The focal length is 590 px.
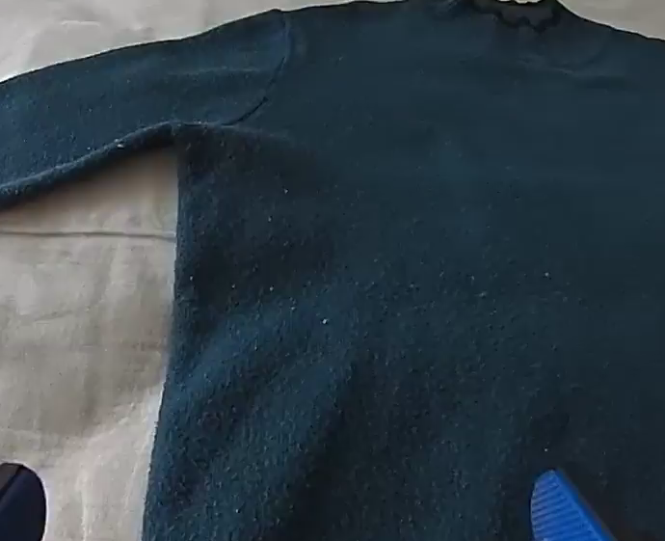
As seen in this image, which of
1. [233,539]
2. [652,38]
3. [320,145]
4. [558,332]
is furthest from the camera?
[652,38]

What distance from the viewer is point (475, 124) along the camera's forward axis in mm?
332

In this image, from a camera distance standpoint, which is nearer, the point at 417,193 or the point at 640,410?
the point at 640,410

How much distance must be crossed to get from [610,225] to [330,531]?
21.1 centimetres

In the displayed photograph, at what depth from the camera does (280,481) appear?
191 mm

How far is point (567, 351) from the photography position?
23.3 cm

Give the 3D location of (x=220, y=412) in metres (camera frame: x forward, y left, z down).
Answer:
(0.208, 0.040, 0.051)

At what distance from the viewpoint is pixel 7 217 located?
0.266 metres

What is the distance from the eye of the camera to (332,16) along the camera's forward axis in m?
0.401

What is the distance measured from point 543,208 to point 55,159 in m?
0.258

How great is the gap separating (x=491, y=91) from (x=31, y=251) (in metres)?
0.285

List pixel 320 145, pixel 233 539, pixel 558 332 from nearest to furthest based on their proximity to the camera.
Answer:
pixel 233 539 < pixel 558 332 < pixel 320 145

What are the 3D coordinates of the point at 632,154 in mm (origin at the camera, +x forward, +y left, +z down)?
(327, -186, -72)

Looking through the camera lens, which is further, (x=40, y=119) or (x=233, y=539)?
(x=40, y=119)

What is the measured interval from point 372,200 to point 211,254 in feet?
0.272

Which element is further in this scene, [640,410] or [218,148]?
[218,148]

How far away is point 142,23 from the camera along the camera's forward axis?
40.6 centimetres

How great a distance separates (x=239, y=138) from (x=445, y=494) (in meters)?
0.203

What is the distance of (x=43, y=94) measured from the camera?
0.329 m

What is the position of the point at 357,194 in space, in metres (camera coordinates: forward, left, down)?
(0.288, -0.012, -0.037)

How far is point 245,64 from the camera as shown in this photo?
0.359 metres

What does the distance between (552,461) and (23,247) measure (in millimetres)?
250

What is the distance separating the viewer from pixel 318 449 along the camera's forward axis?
0.200m
